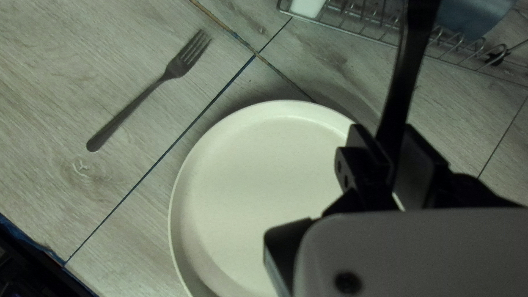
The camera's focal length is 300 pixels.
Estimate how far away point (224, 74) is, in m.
0.352
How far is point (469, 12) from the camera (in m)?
0.327
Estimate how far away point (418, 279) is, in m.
0.066
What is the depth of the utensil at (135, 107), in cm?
34.4
